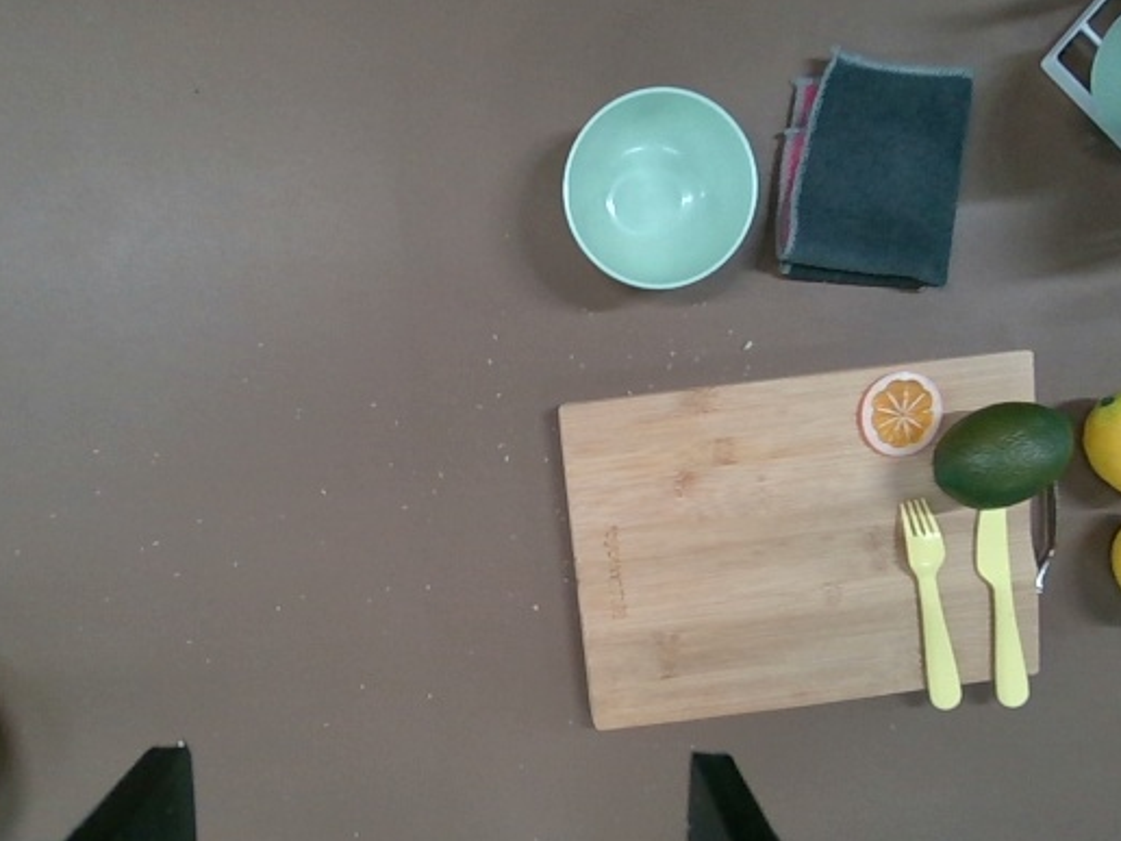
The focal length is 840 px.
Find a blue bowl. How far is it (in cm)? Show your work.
Position in the image: (661, 185)
Edge pixels: (660, 88), (660, 287)
Span in the image = 287 - 88 = 199 px
Actual span ≈ 12.0 cm
Distance from the camera = focal length * actual span / span in the image = 840 * 12.0 / 199 = 50.7 cm
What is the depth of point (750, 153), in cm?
50.8
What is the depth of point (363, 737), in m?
0.62
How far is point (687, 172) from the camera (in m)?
0.54
